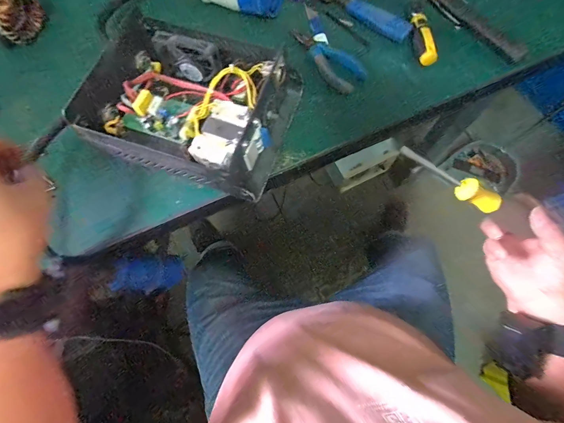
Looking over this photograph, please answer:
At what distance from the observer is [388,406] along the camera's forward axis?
24.0cm

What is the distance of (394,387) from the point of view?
25.3cm

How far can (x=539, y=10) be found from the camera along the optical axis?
1.608ft

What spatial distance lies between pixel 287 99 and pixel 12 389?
1.320ft

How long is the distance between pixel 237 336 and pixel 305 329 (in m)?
0.25

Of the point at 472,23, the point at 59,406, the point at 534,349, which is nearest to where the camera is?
the point at 59,406

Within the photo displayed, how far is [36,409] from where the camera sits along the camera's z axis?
0.780 ft

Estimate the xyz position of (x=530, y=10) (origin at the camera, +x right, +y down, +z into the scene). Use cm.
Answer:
(43.8, -35.3, 50.1)

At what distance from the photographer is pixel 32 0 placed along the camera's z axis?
45.0 cm

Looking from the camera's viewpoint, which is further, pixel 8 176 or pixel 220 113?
pixel 220 113

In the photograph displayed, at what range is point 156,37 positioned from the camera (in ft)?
1.12

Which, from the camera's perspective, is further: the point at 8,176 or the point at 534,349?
the point at 534,349

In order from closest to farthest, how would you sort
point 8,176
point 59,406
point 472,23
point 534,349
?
point 8,176
point 59,406
point 534,349
point 472,23

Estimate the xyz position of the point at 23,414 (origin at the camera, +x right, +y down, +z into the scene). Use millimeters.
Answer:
(-208, 163, 229)

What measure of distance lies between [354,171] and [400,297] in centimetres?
71.7

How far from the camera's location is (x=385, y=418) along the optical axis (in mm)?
229

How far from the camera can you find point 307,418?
227 mm

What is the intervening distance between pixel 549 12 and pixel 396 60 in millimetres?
294

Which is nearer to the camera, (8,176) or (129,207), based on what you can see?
(8,176)

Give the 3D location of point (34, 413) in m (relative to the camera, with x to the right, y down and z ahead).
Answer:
(-0.204, 0.167, 0.236)

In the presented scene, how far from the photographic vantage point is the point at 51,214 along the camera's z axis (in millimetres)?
371

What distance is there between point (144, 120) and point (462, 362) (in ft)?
2.37

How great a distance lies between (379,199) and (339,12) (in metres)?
0.49
